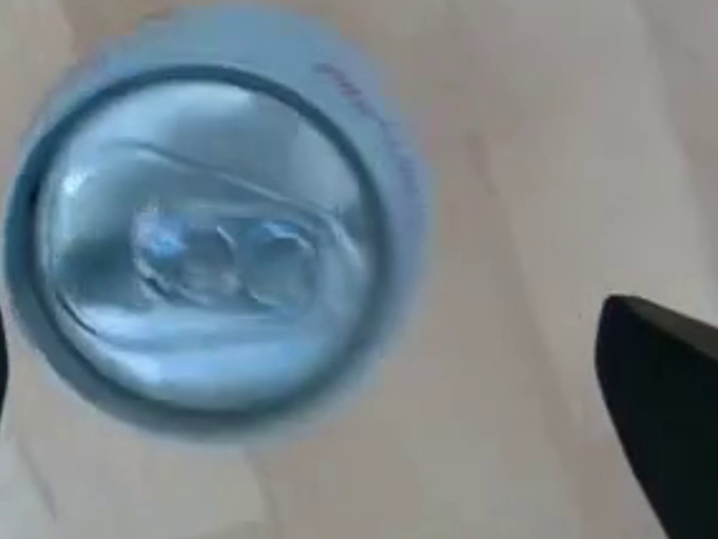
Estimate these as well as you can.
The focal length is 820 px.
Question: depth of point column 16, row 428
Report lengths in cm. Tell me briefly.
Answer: Point column 16, row 428 is at a depth of 25 cm.

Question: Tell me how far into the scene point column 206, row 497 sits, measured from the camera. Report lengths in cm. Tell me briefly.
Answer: From the lens, point column 206, row 497 is about 26 cm away.

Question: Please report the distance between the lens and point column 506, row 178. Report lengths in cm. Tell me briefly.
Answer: Along the camera's viewing axis, point column 506, row 178 is 23 cm out.

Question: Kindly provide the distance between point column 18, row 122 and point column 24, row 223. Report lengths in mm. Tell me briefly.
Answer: The 3D distance between point column 18, row 122 and point column 24, row 223 comes to 130 mm.

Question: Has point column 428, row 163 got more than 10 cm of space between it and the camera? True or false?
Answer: true

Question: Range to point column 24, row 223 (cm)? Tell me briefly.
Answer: Seen from the camera, point column 24, row 223 lies at a depth of 11 cm.

